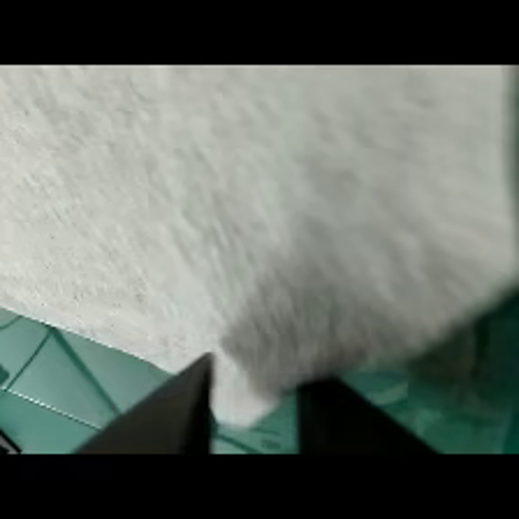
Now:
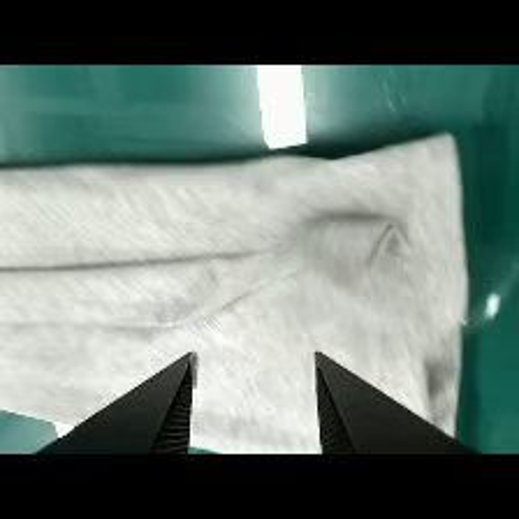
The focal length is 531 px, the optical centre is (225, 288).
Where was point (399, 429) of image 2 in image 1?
on the gripper
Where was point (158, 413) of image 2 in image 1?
on the gripper
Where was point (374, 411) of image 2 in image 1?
on the gripper
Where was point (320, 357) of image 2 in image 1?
on the gripper
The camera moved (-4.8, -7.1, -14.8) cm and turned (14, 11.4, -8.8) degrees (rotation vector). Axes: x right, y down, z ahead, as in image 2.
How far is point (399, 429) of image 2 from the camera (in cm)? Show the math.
Match in image 1: it moves with the camera, so can't triangulate
Estimated depth: about 11.1 cm
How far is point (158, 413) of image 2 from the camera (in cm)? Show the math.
Match in image 1: it moves with the camera, so can't triangulate
Estimated depth: about 12.5 cm
